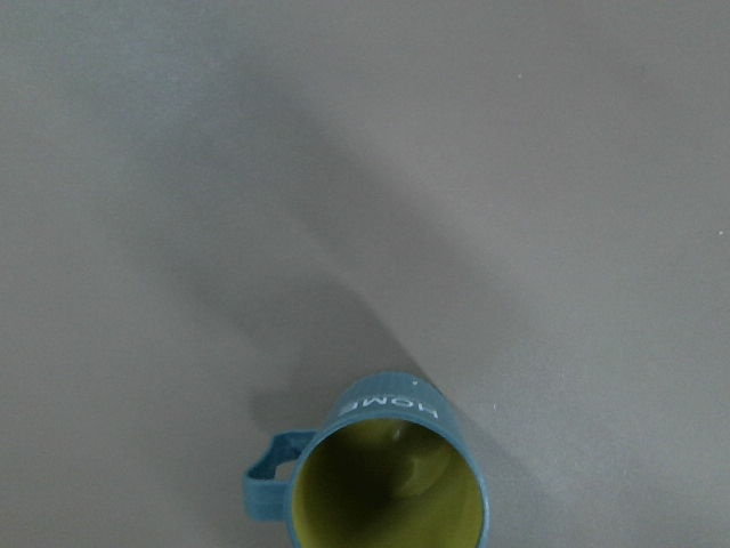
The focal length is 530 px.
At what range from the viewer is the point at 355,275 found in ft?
1.026

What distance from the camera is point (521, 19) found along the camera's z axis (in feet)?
0.994

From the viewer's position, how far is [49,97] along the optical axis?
1.062ft

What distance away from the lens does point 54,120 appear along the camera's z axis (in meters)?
0.324

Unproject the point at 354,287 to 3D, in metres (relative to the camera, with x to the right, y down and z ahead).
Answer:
(-0.007, 0.009, 0.313)

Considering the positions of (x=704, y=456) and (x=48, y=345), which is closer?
(x=704, y=456)

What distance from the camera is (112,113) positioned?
32.1 centimetres

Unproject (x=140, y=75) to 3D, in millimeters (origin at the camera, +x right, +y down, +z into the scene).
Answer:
(-137, -119, 320)

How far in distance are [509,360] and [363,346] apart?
86 mm

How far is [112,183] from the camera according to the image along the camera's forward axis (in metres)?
0.322

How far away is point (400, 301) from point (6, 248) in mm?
247

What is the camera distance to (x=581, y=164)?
11.90 inches

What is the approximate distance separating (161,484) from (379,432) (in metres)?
0.139

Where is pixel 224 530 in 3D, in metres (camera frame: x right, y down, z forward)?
(-0.087, 0.157, 0.321)

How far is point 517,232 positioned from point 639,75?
0.365ft

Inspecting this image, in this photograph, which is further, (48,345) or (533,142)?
(48,345)

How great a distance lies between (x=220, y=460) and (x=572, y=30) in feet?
1.071

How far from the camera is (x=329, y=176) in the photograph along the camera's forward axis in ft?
1.026

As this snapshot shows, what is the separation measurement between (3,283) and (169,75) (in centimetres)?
16.5

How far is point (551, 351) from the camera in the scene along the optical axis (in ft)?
1.004
